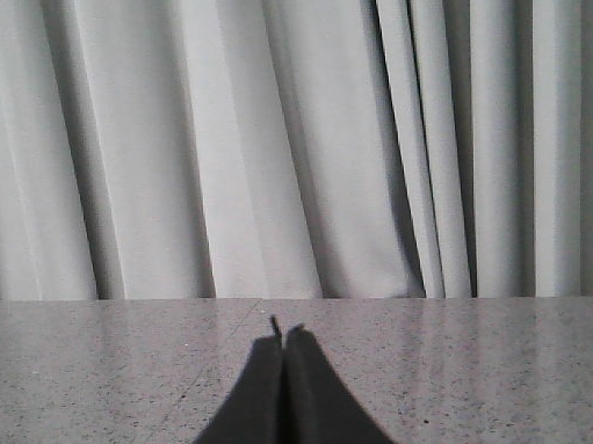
What's the distance from my viewpoint to pixel (301, 213) (millimetres)? Roughly is fine. Answer: 671 mm
Work out whether pixel (575, 49) or pixel (306, 164) is the more distant one. Answer: pixel (306, 164)
Find the distance between pixel (561, 284) and the camera. I need it in millimetres. Roughly is fine. Answer: 620 mm
From where the camera stands, is pixel (201, 339) or pixel (348, 242) closer? Answer: pixel (201, 339)
Camera distance of pixel (537, 133) (millimetres)? Roughly is fine. Answer: 597 mm
How far is pixel (201, 339) from pixel (561, 284) (millimetres)? Roughly is fine. Answer: 386 mm
